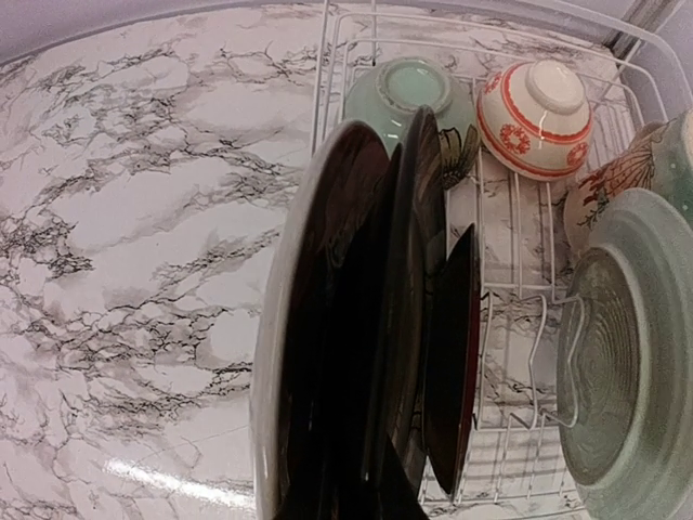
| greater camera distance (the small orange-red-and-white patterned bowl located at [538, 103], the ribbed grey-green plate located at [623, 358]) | the small orange-red-and-white patterned bowl |
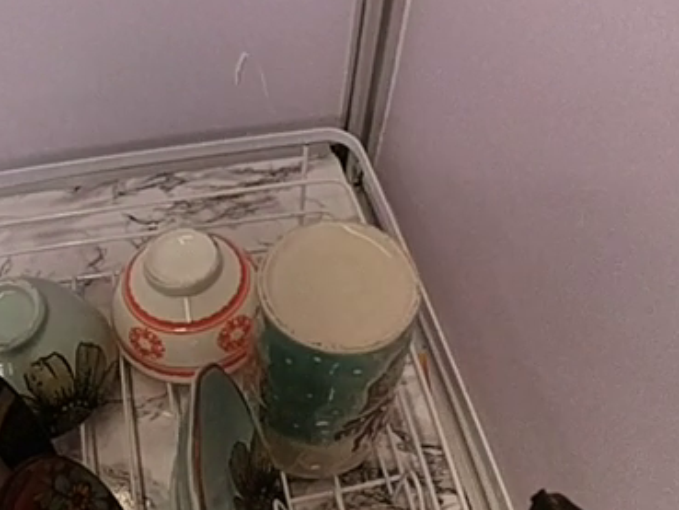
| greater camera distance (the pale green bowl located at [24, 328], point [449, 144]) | point [449, 144] |
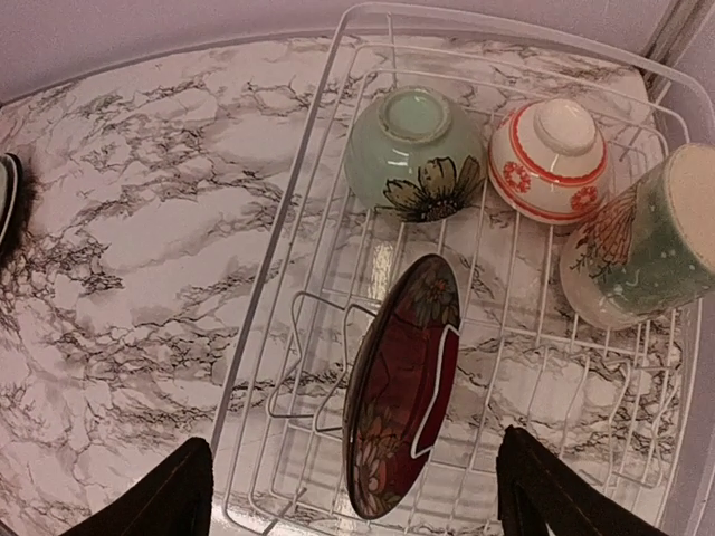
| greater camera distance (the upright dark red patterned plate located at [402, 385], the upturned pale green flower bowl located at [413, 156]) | the upturned pale green flower bowl |
